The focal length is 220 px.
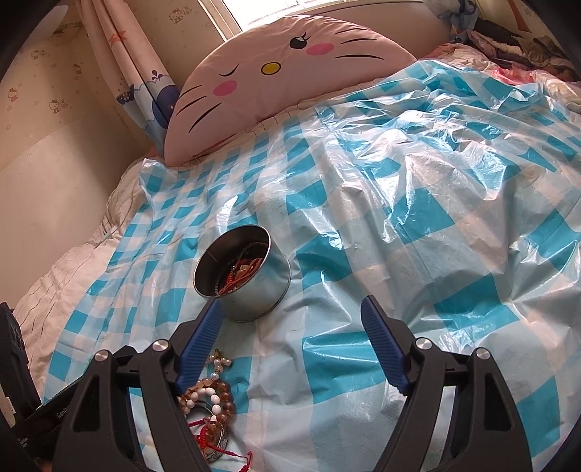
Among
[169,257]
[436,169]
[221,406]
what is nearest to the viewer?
[221,406]

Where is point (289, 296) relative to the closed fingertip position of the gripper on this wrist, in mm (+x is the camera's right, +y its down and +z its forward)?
(-3, 15, 84)

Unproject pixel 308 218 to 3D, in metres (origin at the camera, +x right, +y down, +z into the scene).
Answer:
(0.019, -0.030, 0.258)

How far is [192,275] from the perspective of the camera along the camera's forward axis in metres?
0.30

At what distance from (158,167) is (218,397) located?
78.6 centimetres

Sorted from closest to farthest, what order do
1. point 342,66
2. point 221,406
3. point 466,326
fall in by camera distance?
point 466,326 → point 221,406 → point 342,66

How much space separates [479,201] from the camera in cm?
14.7

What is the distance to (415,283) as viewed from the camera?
15.1 centimetres

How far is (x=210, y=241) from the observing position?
334 millimetres

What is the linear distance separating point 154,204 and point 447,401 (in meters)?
0.79

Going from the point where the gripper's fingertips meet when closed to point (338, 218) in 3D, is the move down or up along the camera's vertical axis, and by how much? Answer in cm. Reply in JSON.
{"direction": "up", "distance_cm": 6.2}

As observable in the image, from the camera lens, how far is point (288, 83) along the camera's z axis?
2.157 ft

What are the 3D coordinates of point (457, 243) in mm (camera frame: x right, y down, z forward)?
(135, 0, 146)

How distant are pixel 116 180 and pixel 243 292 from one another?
3.713ft

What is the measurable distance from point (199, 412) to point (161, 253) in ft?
1.13

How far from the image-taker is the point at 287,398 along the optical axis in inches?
5.29

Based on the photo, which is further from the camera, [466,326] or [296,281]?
[296,281]

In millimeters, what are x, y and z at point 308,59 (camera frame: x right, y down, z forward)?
(59, -652, 590)

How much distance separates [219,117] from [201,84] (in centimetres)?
18.3

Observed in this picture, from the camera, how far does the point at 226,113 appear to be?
0.73m

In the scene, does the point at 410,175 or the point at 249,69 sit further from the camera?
the point at 249,69

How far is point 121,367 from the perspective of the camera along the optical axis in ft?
0.19

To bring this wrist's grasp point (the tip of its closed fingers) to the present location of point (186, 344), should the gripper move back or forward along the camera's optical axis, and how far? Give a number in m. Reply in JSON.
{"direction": "back", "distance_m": 0.053}

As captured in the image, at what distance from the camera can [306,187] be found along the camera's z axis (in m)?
0.31

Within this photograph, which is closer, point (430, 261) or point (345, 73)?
point (430, 261)

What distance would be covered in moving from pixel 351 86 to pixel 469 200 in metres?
0.69

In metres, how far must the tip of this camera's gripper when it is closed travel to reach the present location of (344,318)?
0.06
